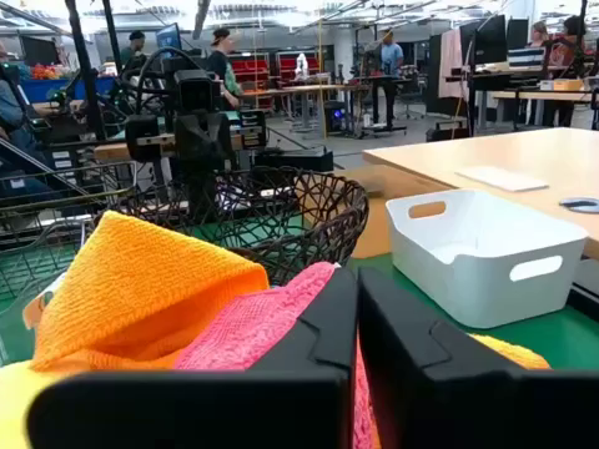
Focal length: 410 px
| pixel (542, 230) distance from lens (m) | 0.43 |
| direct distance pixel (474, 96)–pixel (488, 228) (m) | 4.66 |
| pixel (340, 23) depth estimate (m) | 5.42 |
